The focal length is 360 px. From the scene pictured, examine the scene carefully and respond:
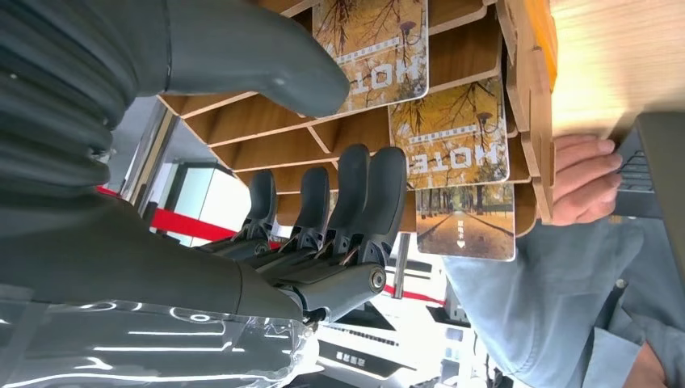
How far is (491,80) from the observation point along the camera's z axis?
151mm

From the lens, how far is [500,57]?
13.3 centimetres

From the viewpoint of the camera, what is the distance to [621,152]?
0.35 metres

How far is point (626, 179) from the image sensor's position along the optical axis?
1.345ft

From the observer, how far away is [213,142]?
0.25 meters

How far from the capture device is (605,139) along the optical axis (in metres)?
0.35
